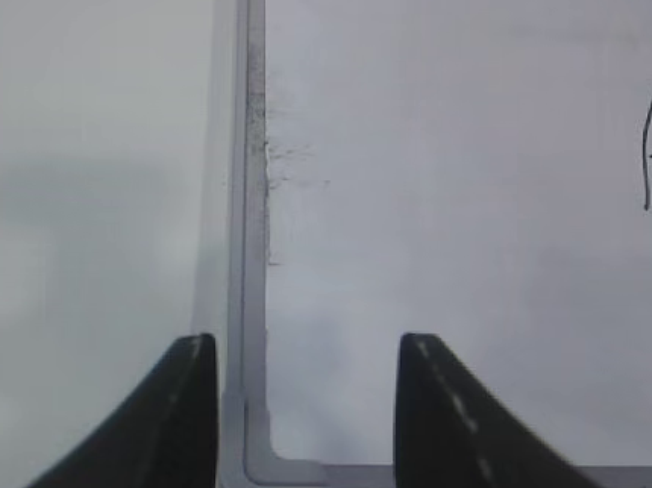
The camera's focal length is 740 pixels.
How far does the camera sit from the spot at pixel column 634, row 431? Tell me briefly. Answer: The spot at pixel column 634, row 431 is at a depth of 334 mm.
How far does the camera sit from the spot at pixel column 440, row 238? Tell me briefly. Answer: The spot at pixel column 440, row 238 is at a depth of 379 mm.
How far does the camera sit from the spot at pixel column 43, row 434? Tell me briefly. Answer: The spot at pixel column 43, row 434 is at a depth of 305 mm.
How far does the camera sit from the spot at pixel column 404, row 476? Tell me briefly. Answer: The spot at pixel column 404, row 476 is at a depth of 115 mm.
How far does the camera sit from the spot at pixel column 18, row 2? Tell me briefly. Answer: The spot at pixel column 18, row 2 is at a depth of 448 mm.
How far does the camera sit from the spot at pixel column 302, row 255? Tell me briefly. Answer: The spot at pixel column 302, row 255 is at a depth of 364 mm.
